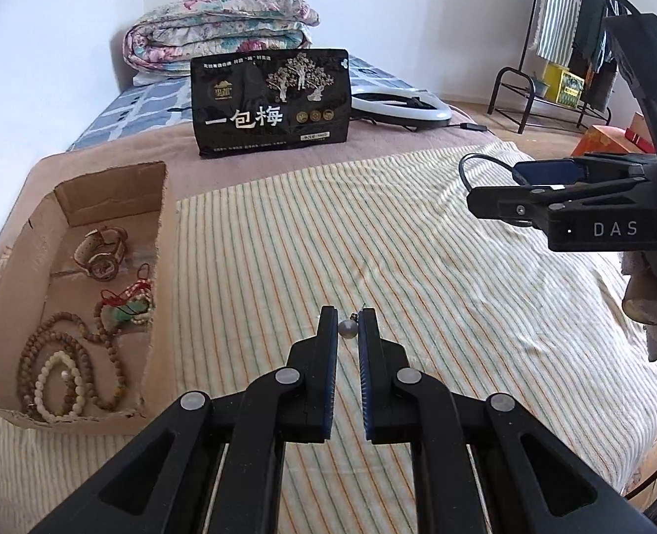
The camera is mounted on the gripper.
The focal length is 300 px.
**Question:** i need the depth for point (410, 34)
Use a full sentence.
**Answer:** The distance between the lens and point (410, 34) is 138 cm.

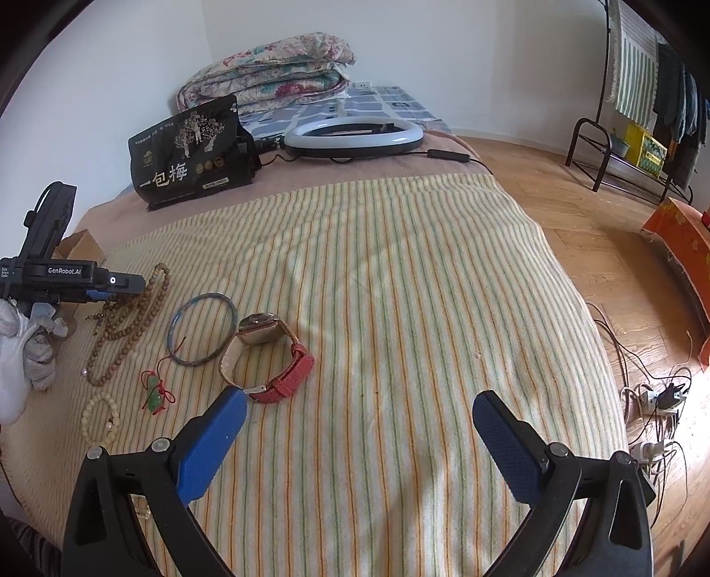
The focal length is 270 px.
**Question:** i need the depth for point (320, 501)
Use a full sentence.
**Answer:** The distance between the lens and point (320, 501) is 12 cm.

